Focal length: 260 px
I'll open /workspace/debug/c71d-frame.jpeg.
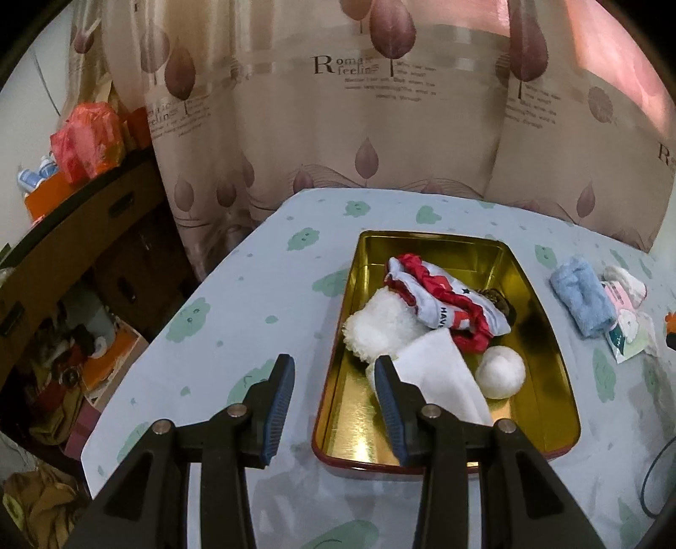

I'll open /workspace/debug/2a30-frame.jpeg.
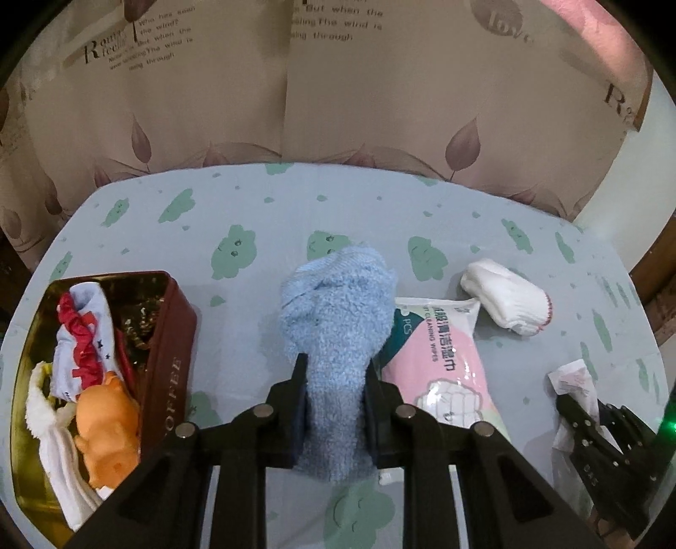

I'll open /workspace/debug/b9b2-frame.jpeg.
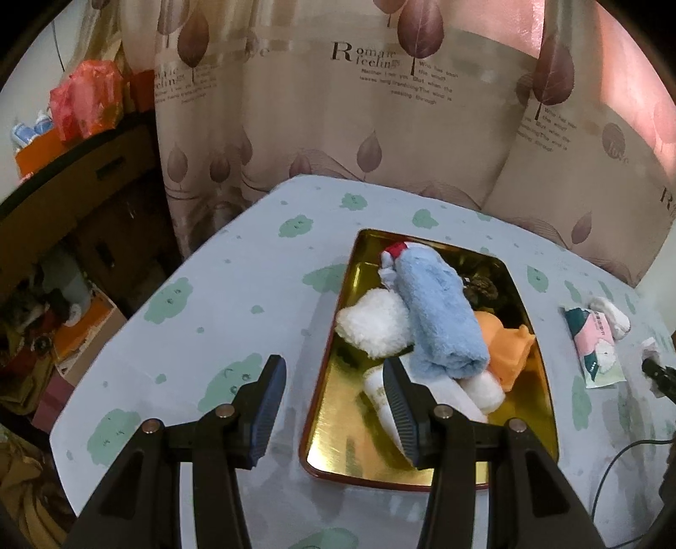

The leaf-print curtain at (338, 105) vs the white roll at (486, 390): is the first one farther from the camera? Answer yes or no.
Yes

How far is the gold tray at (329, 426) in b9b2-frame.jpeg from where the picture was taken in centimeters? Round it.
About 17 cm

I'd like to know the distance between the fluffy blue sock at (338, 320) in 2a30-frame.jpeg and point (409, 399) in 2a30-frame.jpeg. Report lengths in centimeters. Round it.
About 8 cm

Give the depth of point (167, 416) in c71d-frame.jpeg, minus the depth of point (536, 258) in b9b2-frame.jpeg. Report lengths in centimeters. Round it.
-19 cm

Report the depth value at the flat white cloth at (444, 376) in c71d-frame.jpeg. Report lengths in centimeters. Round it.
About 15 cm

